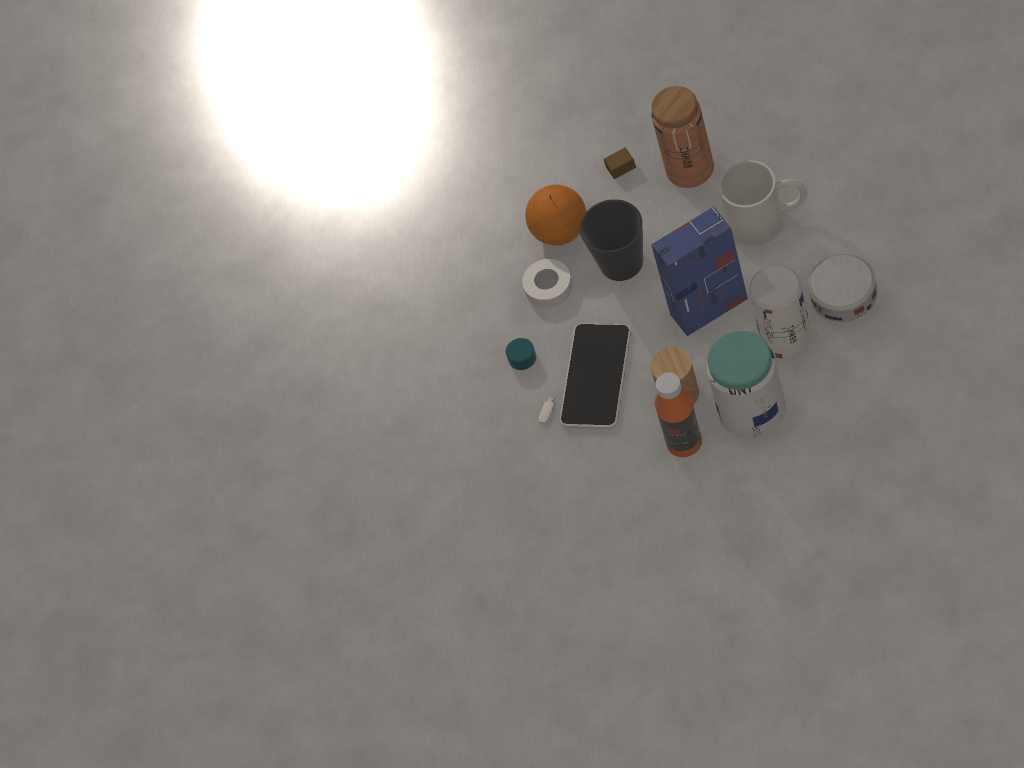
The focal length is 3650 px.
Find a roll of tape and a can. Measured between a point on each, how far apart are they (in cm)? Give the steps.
Roll of tape: pixel (552, 293), depth: about 468.6 cm
Can: pixel (842, 288), depth: about 459.0 cm
Offset across the image: about 36.4 cm
Depth offset = 468.6 - 459.0 = 9.6 cm
Distance = sqrt(offset across the image^2 + depth offset^2) = sqrt(36.4^2 + 9.6^2) = 37.6 cm
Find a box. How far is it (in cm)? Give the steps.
Position in the image: (700, 271)
Edges: (664, 293), (735, 250)
Apparent size = sqrt((735 - 664)^2 + (293 - 250)^2) = 83 px
Actual size: about 10.5 cm
Distance = focal length * actual size / apparent size = 3650 * 10.5 / 83 = 461.7 cm
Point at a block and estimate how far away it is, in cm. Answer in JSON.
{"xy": [619, 163], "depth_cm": 477.2}
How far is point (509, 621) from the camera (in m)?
4.466
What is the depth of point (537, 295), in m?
4.689
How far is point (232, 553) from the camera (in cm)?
459.1
